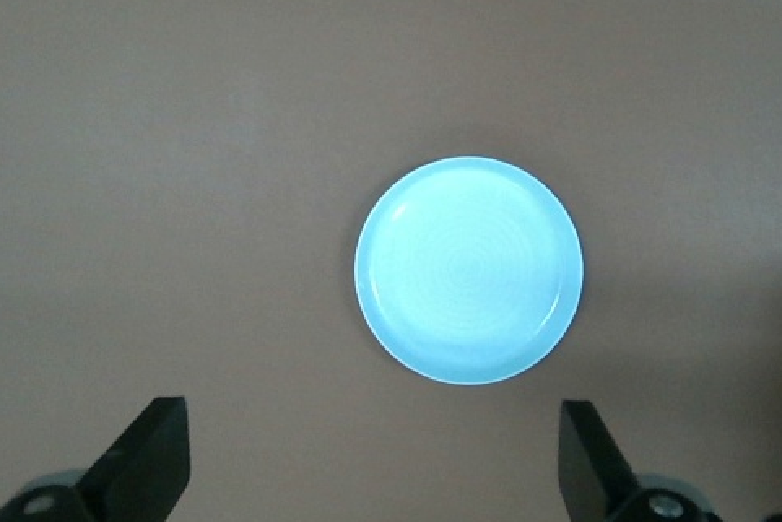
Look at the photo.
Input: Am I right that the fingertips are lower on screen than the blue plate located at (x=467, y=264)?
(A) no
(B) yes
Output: (B) yes
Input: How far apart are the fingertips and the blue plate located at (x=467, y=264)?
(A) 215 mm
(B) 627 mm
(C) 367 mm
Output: (C) 367 mm
